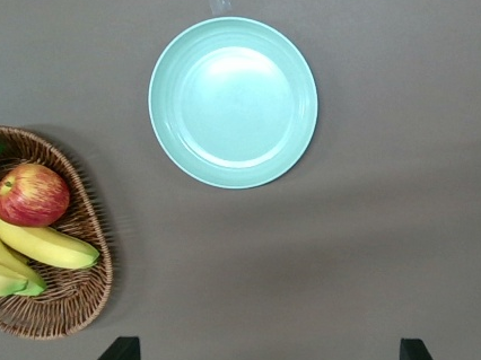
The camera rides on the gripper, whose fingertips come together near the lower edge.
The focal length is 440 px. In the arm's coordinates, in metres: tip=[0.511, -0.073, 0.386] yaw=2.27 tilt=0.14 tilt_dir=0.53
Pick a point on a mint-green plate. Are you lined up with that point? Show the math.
Mint-green plate: at (232, 98)
Where the gripper would land: (298, 161)
Gap right in the image ≈ -0.080 m
Gap up in the image ≈ 0.079 m
Image right, in the arm's axes = (cos(yaw), sin(yaw)) = (cos(2.27), sin(2.27)) = (-0.644, 0.765)
Image up, in the arm's axes = (-sin(yaw), cos(yaw)) = (-0.765, -0.644)
Move = gap right * image right + gap up * image up = -0.080 * (-0.644, 0.765) + 0.079 * (-0.765, -0.644) = (-0.009, -0.112) m
Target = tip + move = (0.511, -0.073) + (-0.009, -0.112) = (0.502, -0.185) m
Length of the move = sqrt((-0.009)^2 + (-0.112)^2) = 0.112 m
Lined up (within 0.02 m)? 0.112 >= 0.02, so no
